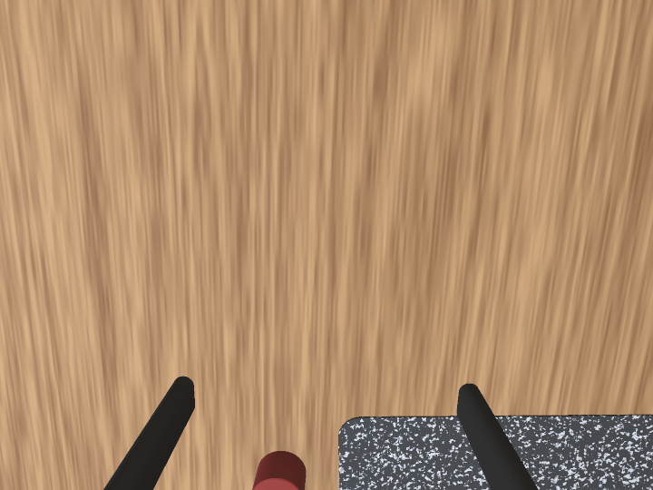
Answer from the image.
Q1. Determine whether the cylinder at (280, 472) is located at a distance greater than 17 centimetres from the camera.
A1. Yes.

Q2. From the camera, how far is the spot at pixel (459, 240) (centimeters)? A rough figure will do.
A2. 22 centimetres.

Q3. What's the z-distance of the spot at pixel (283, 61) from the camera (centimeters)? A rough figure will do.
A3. 21 centimetres.

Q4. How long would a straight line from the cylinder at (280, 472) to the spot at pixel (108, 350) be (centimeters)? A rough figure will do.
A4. 12 centimetres.

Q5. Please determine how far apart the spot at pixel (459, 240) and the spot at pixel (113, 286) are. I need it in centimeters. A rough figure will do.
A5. 19 centimetres.

